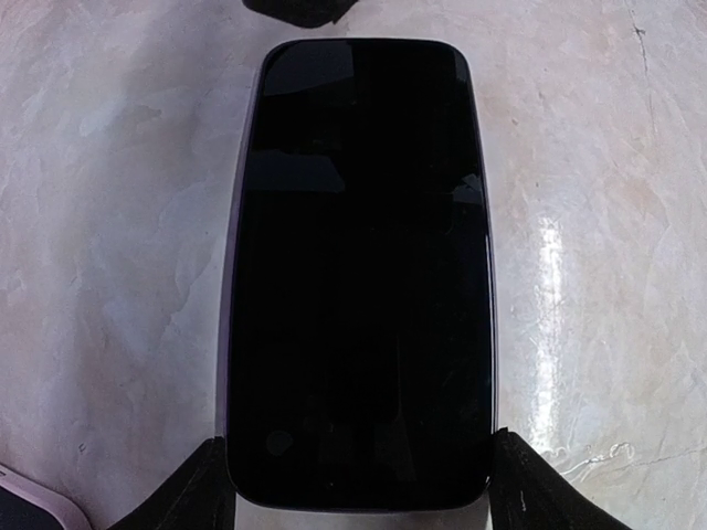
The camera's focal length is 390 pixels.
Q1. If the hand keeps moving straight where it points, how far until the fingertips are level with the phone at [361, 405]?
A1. 0.9 centimetres

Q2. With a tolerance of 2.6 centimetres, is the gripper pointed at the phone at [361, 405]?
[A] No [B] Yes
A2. [B]

